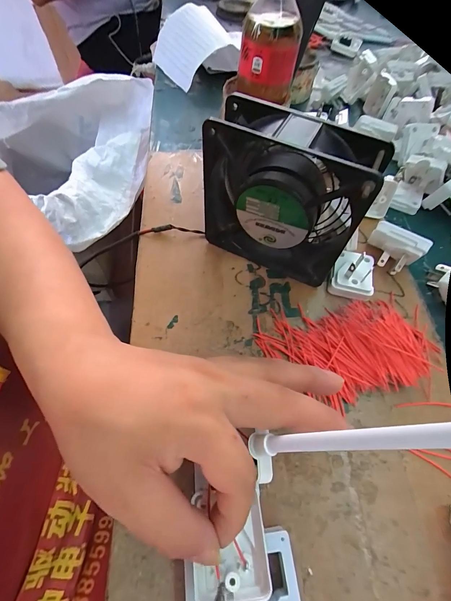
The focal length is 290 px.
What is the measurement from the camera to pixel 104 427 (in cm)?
12.9

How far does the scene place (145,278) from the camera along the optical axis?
27.0 cm

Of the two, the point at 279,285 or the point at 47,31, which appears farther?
the point at 47,31

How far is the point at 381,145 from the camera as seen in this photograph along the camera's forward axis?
183 mm

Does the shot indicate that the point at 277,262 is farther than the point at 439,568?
Yes

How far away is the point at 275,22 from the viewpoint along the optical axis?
28.7 centimetres

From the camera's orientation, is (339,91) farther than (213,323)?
Yes

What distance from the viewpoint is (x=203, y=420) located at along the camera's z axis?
0.13 m

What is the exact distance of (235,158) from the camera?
0.21 m

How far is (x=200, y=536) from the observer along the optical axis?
13.7 cm

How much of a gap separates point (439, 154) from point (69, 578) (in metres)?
0.52

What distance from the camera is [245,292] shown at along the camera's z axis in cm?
26.4

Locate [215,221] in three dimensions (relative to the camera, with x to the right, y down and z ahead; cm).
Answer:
(-0.9, -7.3, 26.7)

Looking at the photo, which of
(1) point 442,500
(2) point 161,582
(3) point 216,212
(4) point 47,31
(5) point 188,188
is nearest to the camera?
(2) point 161,582

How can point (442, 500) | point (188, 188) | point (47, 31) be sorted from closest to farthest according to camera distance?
1. point (442, 500)
2. point (188, 188)
3. point (47, 31)

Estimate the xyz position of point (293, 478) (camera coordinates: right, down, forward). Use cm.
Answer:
(4.6, 12.1, 19.4)

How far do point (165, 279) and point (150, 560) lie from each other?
0.20 m

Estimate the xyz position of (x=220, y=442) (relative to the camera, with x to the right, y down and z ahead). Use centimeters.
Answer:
(-0.2, 6.5, 13.2)

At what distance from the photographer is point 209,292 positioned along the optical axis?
0.859 feet

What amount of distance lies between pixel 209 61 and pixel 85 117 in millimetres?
265

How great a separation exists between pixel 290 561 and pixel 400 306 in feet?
0.70

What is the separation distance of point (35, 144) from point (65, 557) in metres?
0.70

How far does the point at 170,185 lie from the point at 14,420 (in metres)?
0.27
